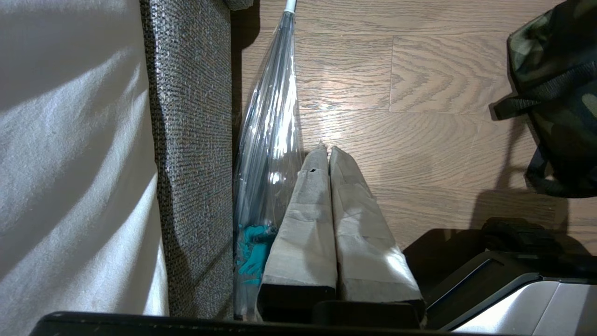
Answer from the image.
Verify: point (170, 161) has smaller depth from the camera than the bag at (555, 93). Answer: yep
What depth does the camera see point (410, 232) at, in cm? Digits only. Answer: 56.1
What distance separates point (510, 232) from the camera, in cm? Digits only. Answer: 47.0
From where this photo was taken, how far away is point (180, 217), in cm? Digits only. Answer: 26.8
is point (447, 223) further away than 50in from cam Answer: nope
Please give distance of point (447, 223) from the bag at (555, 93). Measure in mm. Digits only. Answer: 262
